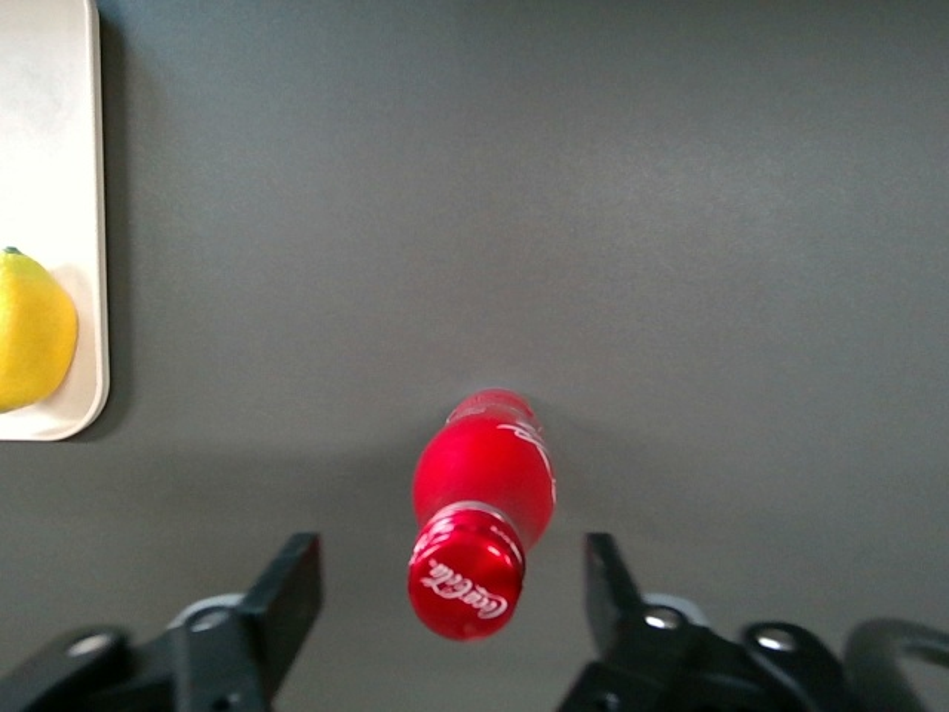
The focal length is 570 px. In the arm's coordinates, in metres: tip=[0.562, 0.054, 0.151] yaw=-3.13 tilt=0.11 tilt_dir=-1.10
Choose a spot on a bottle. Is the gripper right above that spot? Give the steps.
Bottle: at (482, 506)
Going straight down, the gripper lands at: (445, 553)
Offset right in the picture ≈ 0.011 m
Offset up in the picture ≈ 0.017 m
Picture right, in the arm's axes = (cos(yaw), sin(yaw)) = (cos(-3.13), sin(-3.13)) = (-1.000, -0.012)
Picture up, in the arm's axes = (-sin(yaw), cos(yaw)) = (0.012, -1.000)
Move = offset right * picture right + offset up * picture up = 0.011 * (-1.000, -0.012) + 0.017 * (0.012, -1.000) = (-0.011, -0.017) m
Goal = tip + move = (0.562, 0.054) + (-0.011, -0.017) = (0.551, 0.037) m
Length of the move = sqrt((-0.011)^2 + (-0.017)^2) = 0.02025 m
Lined up (within 0.02 m)? 0.02025 >= 0.02, so no
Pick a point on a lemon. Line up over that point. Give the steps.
Lemon: at (30, 330)
Going straight down, the gripper lands at: (445, 553)
Offset right in the picture ≈ -0.221 m
Offset up in the picture ≈ 0.068 m
Picture right, in the arm's axes = (cos(yaw), sin(yaw)) = (cos(-3.13), sin(-3.13)) = (-1.000, -0.012)
Picture up, in the arm's axes = (-sin(yaw), cos(yaw)) = (0.012, -1.000)
Move = offset right * picture right + offset up * picture up = -0.221 * (-1.000, -0.012) + 0.068 * (0.012, -1.000) = (0.222, -0.065) m
Goal = tip + move = (0.562, 0.054) + (0.222, -0.065) = (0.784, -0.011) m
Length of the move = sqrt(0.222^2 + (-0.065)^2) = 0.231 m
Lined up before moving (within 0.02 m)? 0.231 >= 0.02, so no
